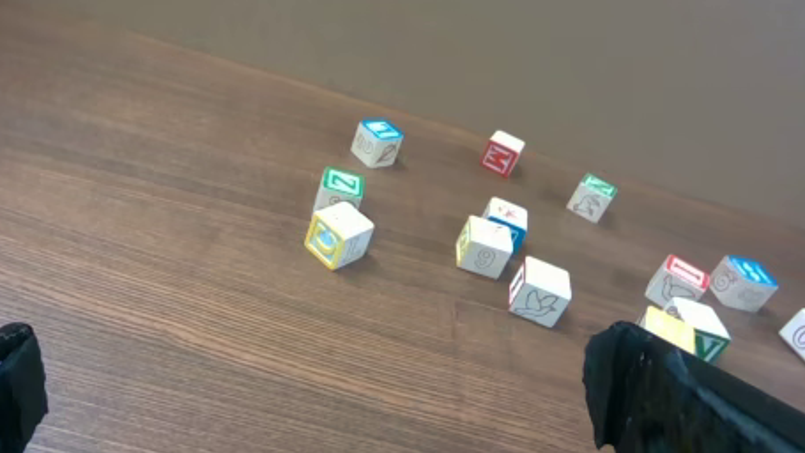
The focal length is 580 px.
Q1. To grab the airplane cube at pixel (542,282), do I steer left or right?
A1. Right

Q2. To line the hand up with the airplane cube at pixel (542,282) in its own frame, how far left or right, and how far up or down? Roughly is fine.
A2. 6 inches right, 7 inches down

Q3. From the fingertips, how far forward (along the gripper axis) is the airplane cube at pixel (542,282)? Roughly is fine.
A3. Approximately 9 inches

